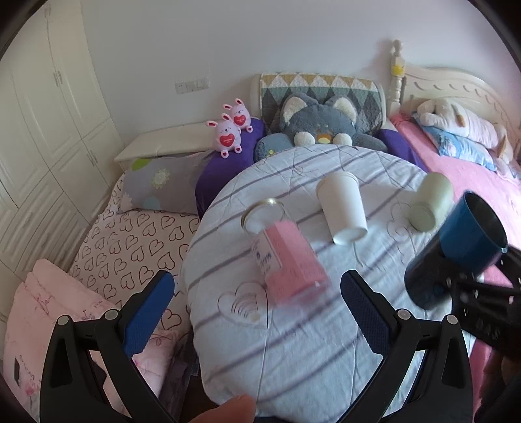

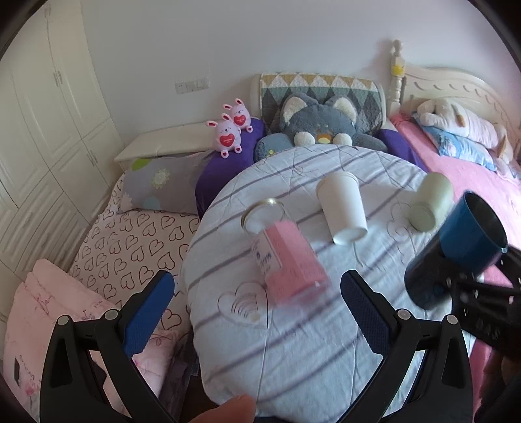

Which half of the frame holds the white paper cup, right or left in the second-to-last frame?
Right
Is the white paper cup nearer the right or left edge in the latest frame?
Right
